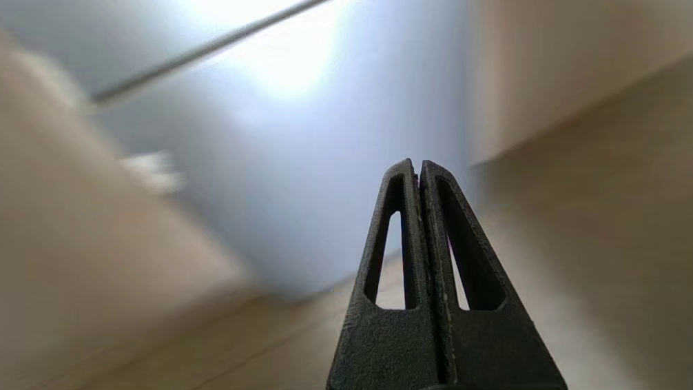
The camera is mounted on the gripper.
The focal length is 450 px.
[request] Out of the point at 247,160 and the point at 336,192, which one is the farther away?
[reply] the point at 336,192
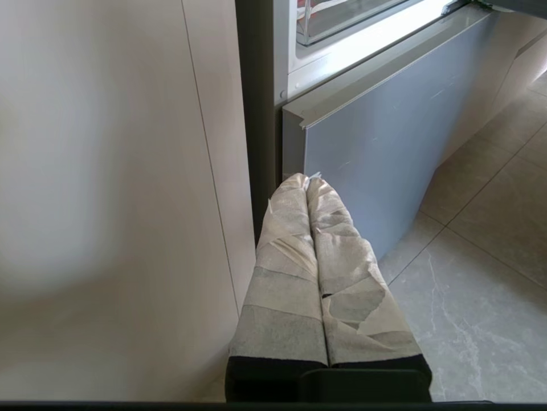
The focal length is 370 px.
[request] Out of the point at 61,89 and the point at 270,42, which one is the farther away?
[reply] the point at 270,42
